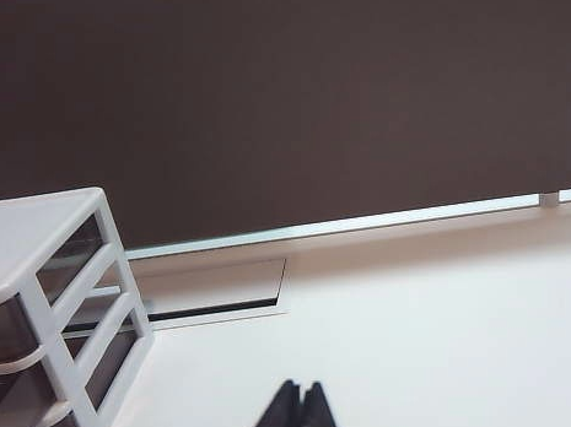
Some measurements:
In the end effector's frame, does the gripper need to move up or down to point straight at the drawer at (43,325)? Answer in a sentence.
For pointing at the drawer at (43,325), the required vertical shift in the gripper frame is down.
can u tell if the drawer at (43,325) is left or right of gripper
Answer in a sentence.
To reach the drawer at (43,325), the hand has to go left.
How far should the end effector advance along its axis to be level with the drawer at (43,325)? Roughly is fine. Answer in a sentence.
Measured along the approach axis, the fingertips are short of the drawer at (43,325) by 8 inches.
